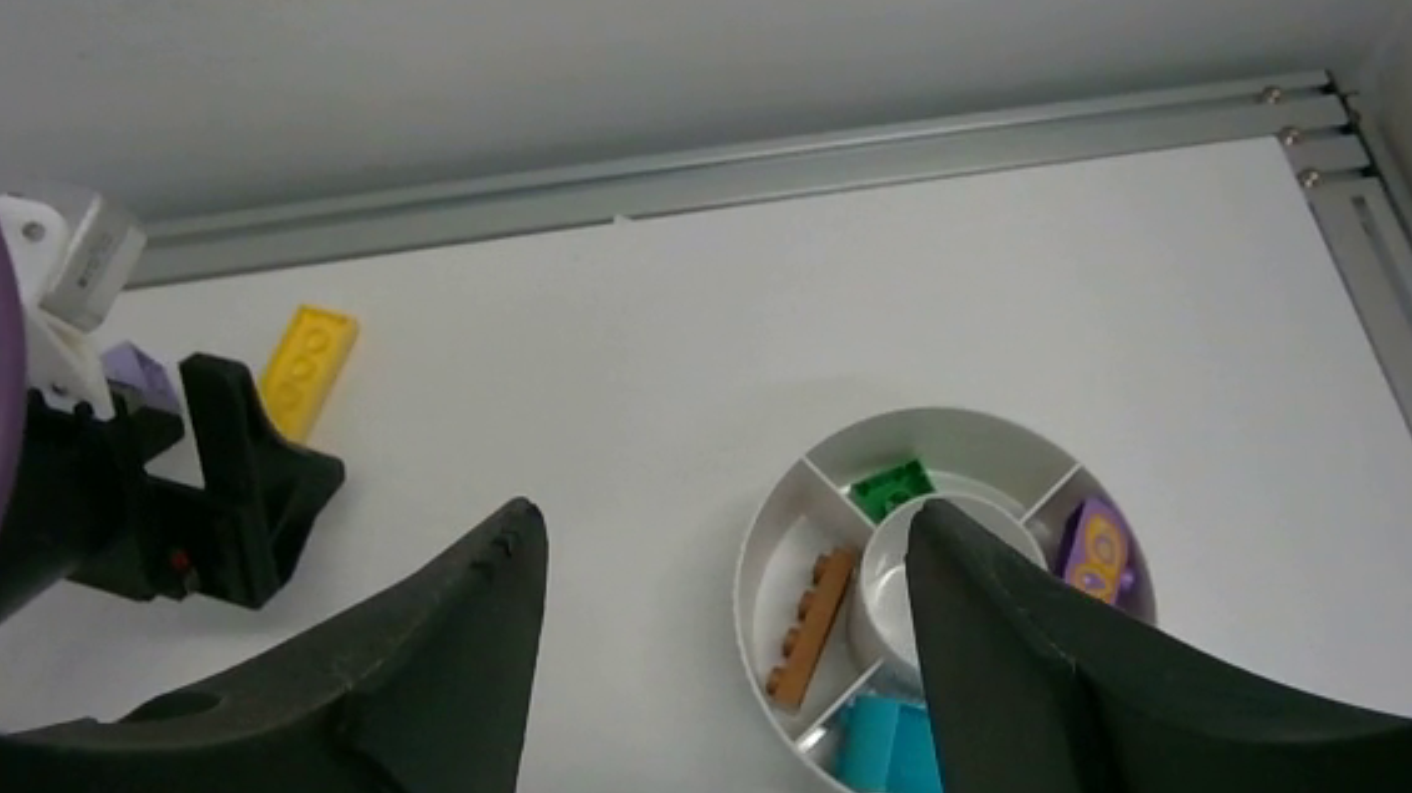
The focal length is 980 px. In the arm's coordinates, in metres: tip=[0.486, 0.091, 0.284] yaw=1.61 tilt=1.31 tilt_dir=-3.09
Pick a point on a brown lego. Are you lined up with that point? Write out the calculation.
Brown lego: pixel (834, 569)
Where the gripper would land if it went straight down: (773, 714)
Gap right in the image: about 0.024 m
Gap up in the image: about 0.058 m
Image right, in the arm's axes = (cos(yaw), sin(yaw)) = (cos(1.61), sin(1.61)) = (-0.039, 0.999)
Image up, in the arm's axes = (-sin(yaw), cos(yaw)) = (-0.999, -0.039)
Move = gap right * image right + gap up * image up = 0.024 * (-0.039, 0.999) + 0.058 * (-0.999, -0.039) = (-0.059, 0.022) m
Target = tip + move = (0.486, 0.091) + (-0.059, 0.022) = (0.427, 0.113) m
Length of the move = sqrt((-0.059)^2 + 0.022^2) = 0.063 m
Lined up (within 0.02 m)? 0.063 >= 0.02, so no
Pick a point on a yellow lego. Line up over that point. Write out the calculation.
Yellow lego: pixel (308, 362)
Where the gripper would land if it went straight down: (773, 714)
Gap right in the image: about -0.231 m
Gap up in the image: about 0.182 m
Image right, in the arm's axes = (cos(yaw), sin(yaw)) = (cos(1.61), sin(1.61)) = (-0.039, 0.999)
Image up, in the arm's axes = (-sin(yaw), cos(yaw)) = (-0.999, -0.039)
Move = gap right * image right + gap up * image up = -0.231 * (-0.039, 0.999) + 0.182 * (-0.999, -0.039) = (-0.173, -0.238) m
Target = tip + move = (0.486, 0.091) + (-0.173, -0.238) = (0.313, -0.147) m
Length of the move = sqrt((-0.173)^2 + (-0.238)^2) = 0.294 m
Lined up to begin with (within 0.02 m)? 0.294 >= 0.02, so no
